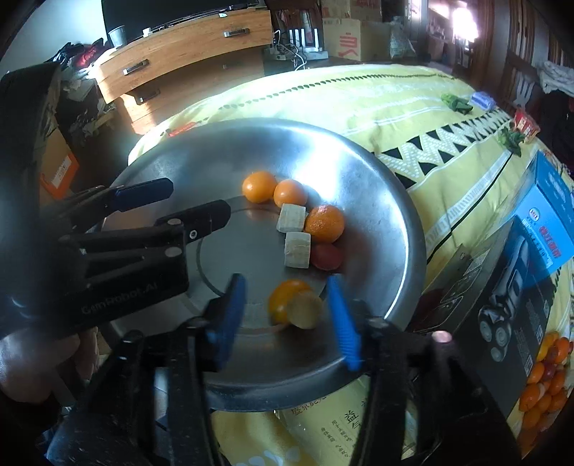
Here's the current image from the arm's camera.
### What's nearer the camera in this picture, pixel (299, 317) or pixel (469, 238)?
Pixel (299, 317)

### What depth would a depth sensor at the camera report for the small red fruit at (325, 256)?
0.203 meters

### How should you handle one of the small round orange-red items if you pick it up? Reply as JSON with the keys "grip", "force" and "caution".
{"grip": "close the fingers around its sides", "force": "gentle", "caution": "it looks like soft produce, so avoid squashing it or letting it roll away"}

### What's the depth of the wide steel bowl at (377, 172) in this frame?
0.196 meters

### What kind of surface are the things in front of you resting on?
They are resting on a table covered with a patterned, light yellow-green cloth.

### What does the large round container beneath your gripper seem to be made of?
It seems to be made of shiny metal, probably steel.

### Taking pixel (288, 413) as the reference, how far behind it is pixel (282, 276) in depth?
0.099 meters

